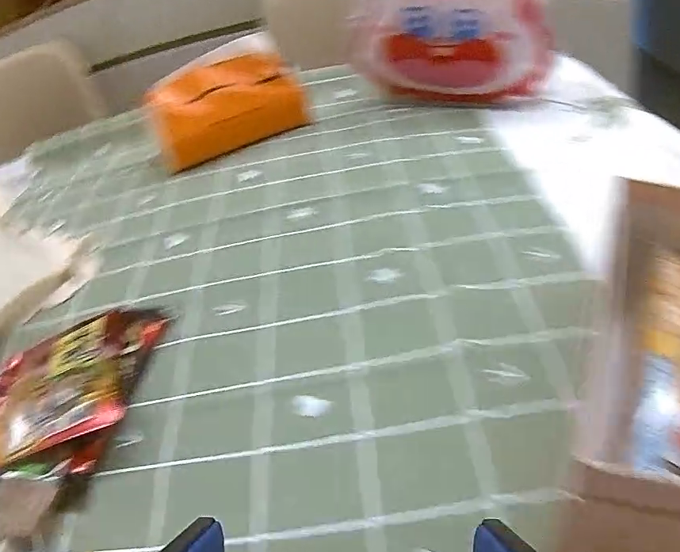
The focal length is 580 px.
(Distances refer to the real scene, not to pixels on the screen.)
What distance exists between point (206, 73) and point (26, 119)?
947mm

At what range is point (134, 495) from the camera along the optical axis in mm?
260

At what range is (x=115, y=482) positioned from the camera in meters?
0.27

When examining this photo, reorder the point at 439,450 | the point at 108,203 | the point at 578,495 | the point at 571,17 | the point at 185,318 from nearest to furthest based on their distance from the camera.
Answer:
the point at 578,495, the point at 439,450, the point at 185,318, the point at 108,203, the point at 571,17

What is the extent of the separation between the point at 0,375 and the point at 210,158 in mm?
313

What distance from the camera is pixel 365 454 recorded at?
259 mm

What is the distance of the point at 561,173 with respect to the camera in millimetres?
444

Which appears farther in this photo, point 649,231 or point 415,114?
point 415,114

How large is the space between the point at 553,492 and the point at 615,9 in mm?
1435

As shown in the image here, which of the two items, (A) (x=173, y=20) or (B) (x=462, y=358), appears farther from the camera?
(A) (x=173, y=20)

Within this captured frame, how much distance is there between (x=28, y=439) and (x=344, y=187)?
30.4 centimetres

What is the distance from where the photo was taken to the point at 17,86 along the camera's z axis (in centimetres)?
123.2

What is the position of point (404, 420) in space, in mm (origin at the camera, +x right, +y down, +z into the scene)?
(30, 67, 271)

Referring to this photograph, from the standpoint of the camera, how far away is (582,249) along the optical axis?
0.36 metres

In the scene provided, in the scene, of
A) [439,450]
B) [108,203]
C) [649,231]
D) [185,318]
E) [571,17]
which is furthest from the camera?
[571,17]

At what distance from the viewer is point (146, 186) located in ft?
1.84

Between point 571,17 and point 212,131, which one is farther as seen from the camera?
point 571,17

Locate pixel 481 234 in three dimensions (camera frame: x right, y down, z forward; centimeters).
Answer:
(9.4, -3.0, 38.9)

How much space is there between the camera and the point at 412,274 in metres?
0.36

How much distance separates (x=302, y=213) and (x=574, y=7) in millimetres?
1203

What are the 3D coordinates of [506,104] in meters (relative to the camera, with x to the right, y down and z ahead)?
(0.168, -0.183, 0.581)

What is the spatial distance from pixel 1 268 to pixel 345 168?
0.29 metres

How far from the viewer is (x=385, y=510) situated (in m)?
0.23
